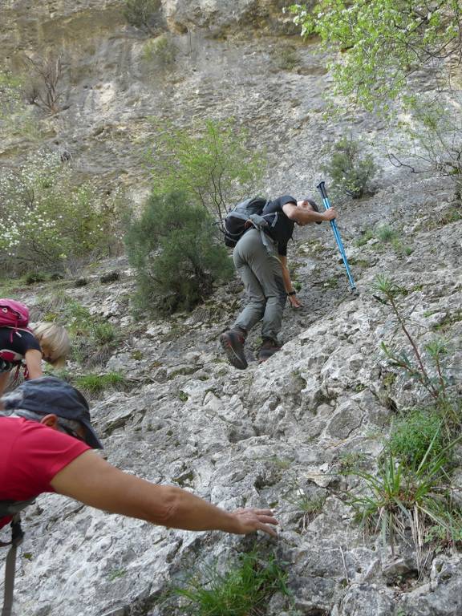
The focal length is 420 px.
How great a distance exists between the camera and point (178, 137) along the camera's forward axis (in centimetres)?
1008

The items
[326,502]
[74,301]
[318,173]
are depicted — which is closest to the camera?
[326,502]

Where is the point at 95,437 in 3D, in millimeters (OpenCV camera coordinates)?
(-571, 547, 1755)

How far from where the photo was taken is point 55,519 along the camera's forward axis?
2707 millimetres

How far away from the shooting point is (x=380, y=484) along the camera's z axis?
200 cm

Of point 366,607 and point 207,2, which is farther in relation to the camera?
point 207,2

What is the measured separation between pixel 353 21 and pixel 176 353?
23.2 ft

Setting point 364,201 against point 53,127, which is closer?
point 364,201

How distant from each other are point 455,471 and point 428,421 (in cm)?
29

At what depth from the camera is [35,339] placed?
306 centimetres

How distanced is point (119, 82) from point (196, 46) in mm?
3548

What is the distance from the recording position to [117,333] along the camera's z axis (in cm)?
605

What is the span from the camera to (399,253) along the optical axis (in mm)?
5395

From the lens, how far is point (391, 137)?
11.2m

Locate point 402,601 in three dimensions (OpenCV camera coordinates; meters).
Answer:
(0.64, 1.10, 1.55)

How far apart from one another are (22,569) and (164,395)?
1900 millimetres

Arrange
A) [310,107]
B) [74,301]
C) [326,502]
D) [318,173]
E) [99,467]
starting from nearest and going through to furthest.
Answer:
[99,467] → [326,502] → [74,301] → [318,173] → [310,107]

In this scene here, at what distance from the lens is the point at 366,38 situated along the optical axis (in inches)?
267

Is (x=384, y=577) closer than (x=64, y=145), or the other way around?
(x=384, y=577)

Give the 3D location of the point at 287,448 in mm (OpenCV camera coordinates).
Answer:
(369, 918, 2709)

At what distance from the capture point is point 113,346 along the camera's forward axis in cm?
571

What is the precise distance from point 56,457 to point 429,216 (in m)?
6.48

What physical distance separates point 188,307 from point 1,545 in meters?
4.69
